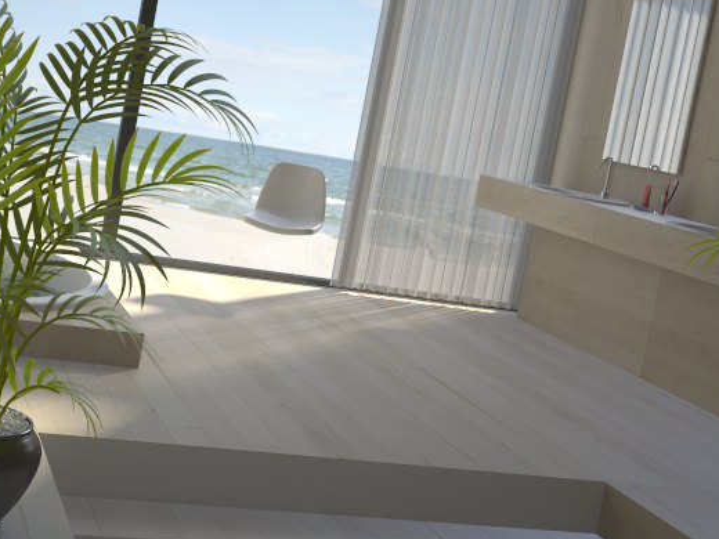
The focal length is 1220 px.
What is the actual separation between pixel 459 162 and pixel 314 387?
2667 mm

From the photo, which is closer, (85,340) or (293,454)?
(293,454)

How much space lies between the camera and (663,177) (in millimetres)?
6242

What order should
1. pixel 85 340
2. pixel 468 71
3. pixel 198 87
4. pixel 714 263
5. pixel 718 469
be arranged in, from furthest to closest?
pixel 198 87 → pixel 468 71 → pixel 714 263 → pixel 718 469 → pixel 85 340

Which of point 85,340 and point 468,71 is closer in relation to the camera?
point 85,340

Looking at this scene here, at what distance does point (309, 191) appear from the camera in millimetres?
6353

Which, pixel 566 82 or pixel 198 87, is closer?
pixel 566 82

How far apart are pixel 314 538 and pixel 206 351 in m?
1.37

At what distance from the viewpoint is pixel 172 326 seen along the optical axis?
506cm

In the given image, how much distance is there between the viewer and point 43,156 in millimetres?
2718

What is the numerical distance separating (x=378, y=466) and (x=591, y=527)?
788mm

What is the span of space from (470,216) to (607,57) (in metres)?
1.15

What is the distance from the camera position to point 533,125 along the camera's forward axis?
699 centimetres

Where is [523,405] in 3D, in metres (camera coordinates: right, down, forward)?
(0.64, 0.53, 4.94)

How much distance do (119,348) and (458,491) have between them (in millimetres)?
1254

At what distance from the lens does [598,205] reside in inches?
231

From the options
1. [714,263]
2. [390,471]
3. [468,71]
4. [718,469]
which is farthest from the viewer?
[468,71]

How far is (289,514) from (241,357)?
1.19 m

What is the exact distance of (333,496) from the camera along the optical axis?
12.3ft

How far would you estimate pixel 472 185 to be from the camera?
6.92 m

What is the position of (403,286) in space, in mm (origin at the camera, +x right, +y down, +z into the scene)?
(239, 92, 6917)

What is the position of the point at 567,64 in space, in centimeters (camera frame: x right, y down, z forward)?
(118, -117, 700)

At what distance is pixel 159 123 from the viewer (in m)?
16.5
